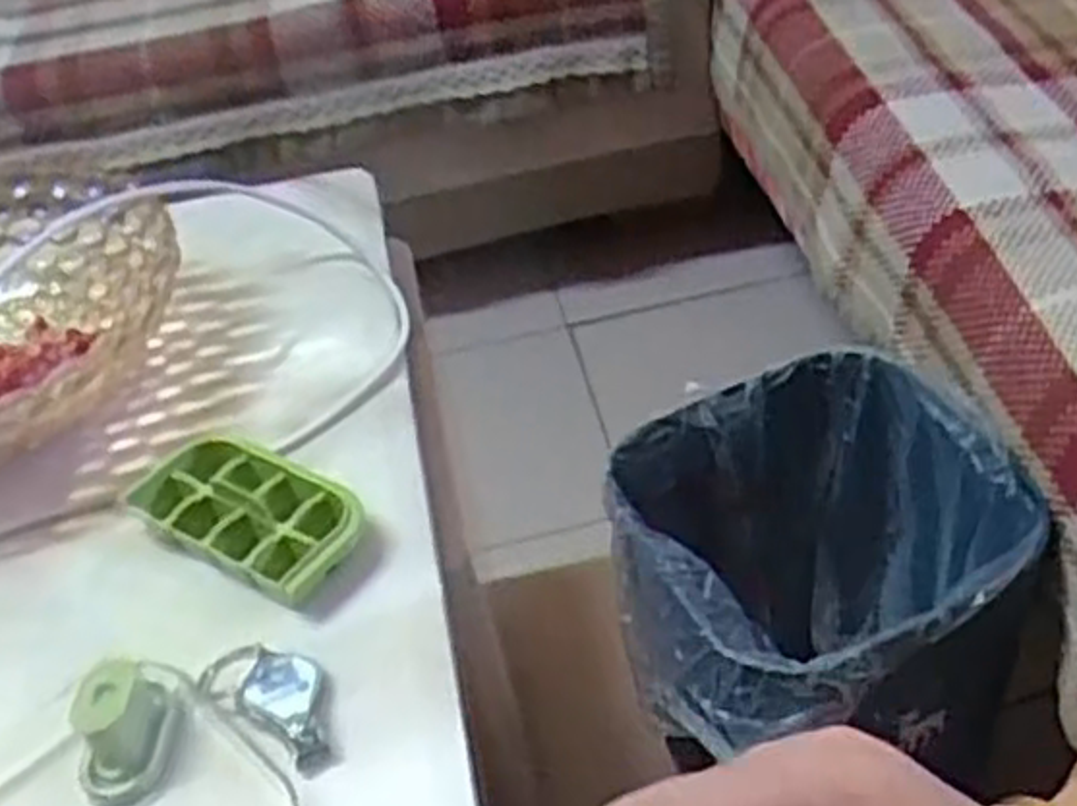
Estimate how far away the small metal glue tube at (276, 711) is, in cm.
50.2
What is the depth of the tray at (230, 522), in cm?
57.1
